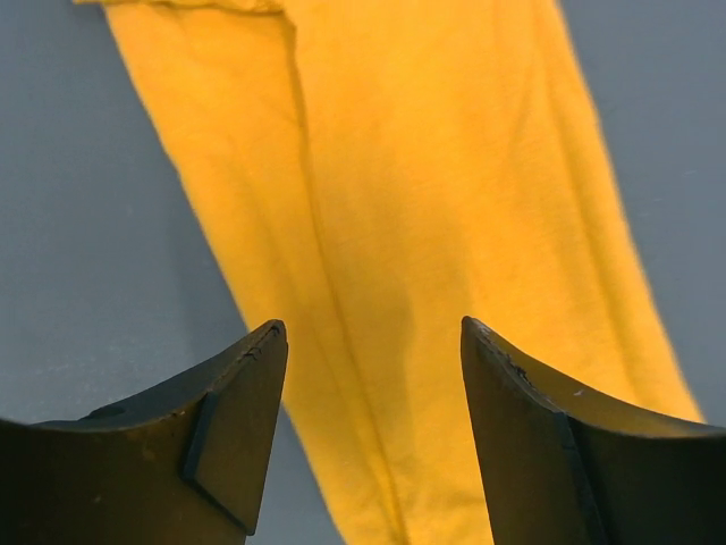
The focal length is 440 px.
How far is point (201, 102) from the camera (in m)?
0.175
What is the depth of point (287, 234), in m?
0.177
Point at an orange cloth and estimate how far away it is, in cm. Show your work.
Pixel: (391, 161)
Edges: (237, 300), (599, 133)
Span in pixels = √((599 - 237)² + (300 - 133)²) = 399 px
Real span ≈ 16.6 cm
Distance = focal length × real span / span in pixels = 440 × 16.6 / 399 = 18.3 cm
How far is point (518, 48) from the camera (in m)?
0.186
